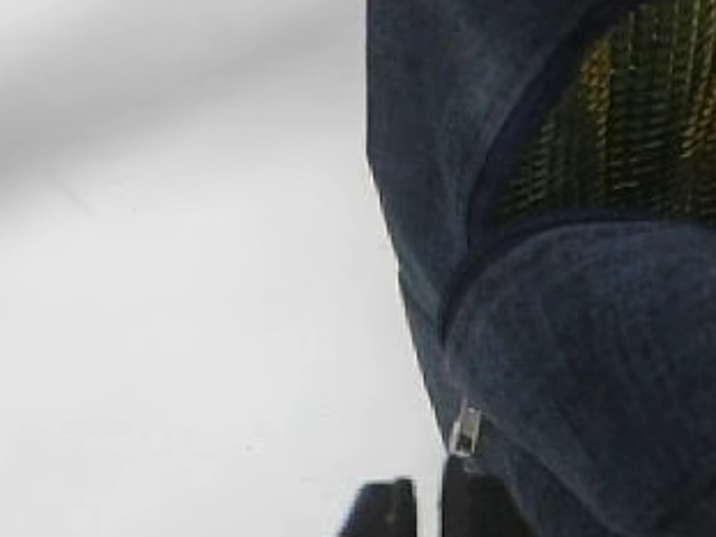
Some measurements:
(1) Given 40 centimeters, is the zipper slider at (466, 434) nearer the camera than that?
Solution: Yes.
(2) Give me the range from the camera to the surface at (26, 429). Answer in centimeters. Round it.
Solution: 38 centimeters.
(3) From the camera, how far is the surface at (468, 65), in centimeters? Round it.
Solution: 23 centimeters.
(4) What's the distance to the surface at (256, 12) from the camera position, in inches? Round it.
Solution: 21 inches.
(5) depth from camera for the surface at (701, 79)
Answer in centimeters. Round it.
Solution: 30 centimeters.
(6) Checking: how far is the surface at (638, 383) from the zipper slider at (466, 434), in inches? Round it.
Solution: 4 inches.
